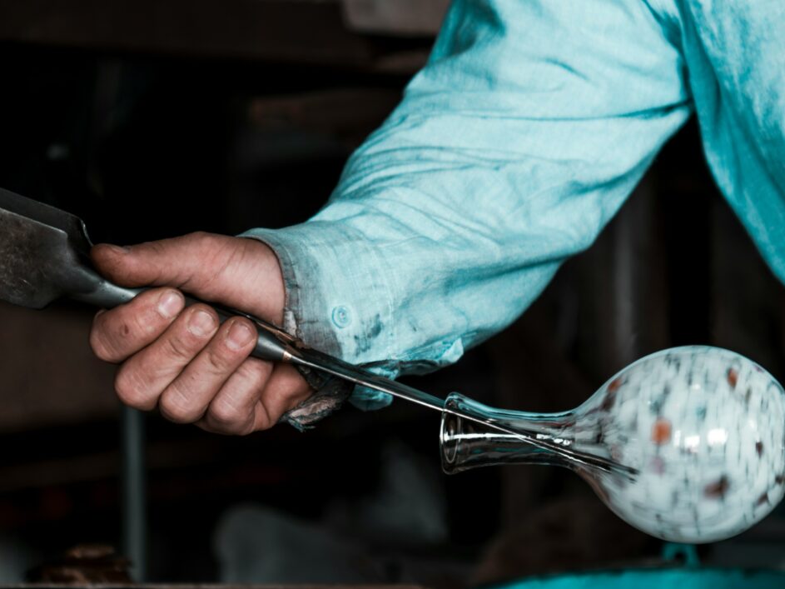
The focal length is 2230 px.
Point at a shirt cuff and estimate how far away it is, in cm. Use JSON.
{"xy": [333, 308], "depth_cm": 120.6}
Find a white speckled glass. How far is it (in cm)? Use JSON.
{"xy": [658, 436], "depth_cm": 103.0}
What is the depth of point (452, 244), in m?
1.279
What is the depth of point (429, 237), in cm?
126.9
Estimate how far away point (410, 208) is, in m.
1.270
